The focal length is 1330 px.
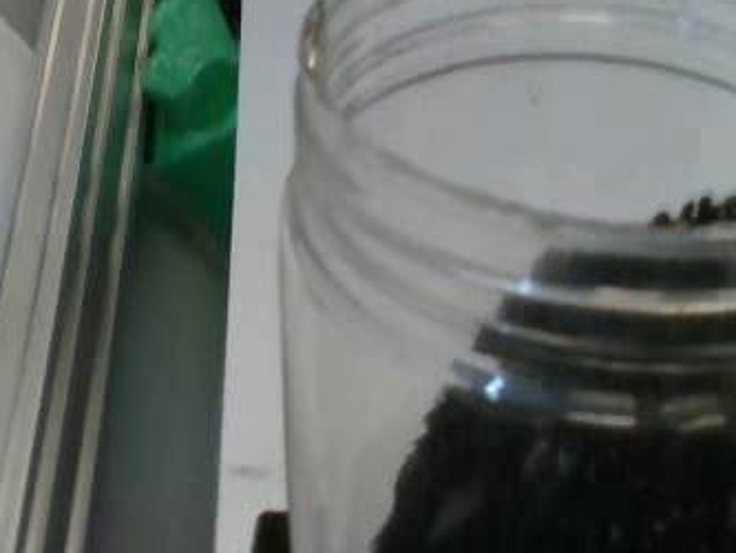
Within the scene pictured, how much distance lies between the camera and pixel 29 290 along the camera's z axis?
2.427 feet

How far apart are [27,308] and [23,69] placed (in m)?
0.255

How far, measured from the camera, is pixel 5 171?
2.798 ft

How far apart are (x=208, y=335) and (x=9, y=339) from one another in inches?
12.84

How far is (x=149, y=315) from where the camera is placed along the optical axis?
0.965 meters

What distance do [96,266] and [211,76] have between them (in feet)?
0.548

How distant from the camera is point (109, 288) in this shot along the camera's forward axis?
0.776 metres

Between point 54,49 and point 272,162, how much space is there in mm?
293

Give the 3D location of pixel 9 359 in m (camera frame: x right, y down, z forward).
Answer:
(-0.193, 0.045, 0.709)

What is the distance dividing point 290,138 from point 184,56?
23.2 centimetres

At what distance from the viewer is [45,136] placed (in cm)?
83.7

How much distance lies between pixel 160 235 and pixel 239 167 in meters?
0.346

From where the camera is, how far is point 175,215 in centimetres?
104.6

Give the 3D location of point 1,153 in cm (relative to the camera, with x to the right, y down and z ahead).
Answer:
(-23.9, -8.1, 85.9)

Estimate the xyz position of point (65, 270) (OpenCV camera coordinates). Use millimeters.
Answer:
(-170, -3, 743)

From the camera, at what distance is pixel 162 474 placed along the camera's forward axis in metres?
0.910

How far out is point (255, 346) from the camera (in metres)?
0.601

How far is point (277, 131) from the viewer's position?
2.263 feet
